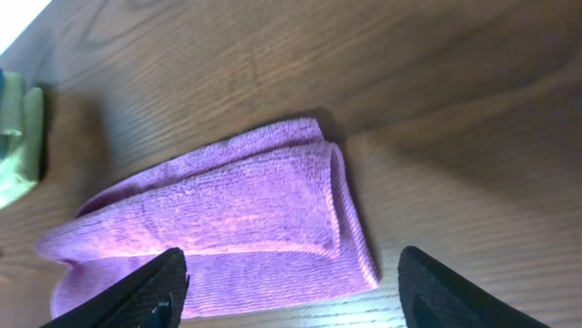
**aim check on the cloth at (245, 201), tolerance 0.02 metres**
No

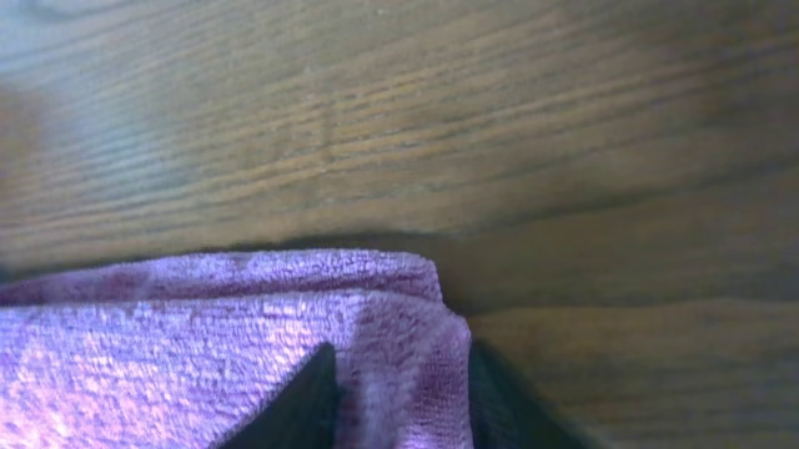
**aim check on the cloth at (154, 348), tolerance 0.04 metres**
No

